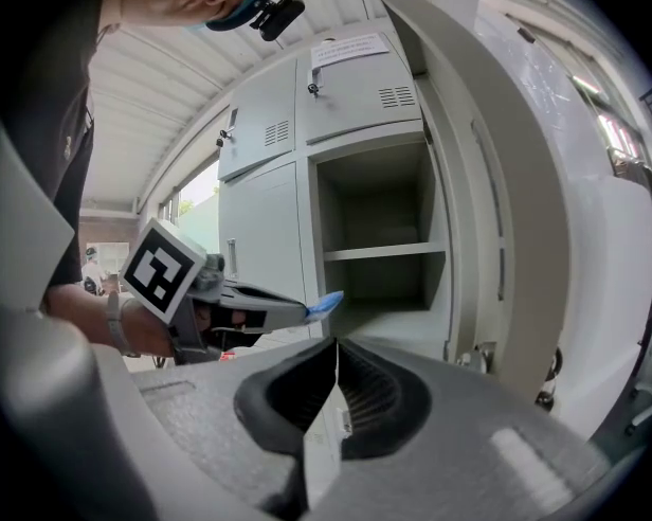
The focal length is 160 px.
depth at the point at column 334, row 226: 52.4 cm
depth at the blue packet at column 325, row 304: 21.0 cm
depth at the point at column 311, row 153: 31.1 cm
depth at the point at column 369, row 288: 70.4 cm
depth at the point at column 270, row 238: 36.0 cm
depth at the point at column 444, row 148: 17.4 cm
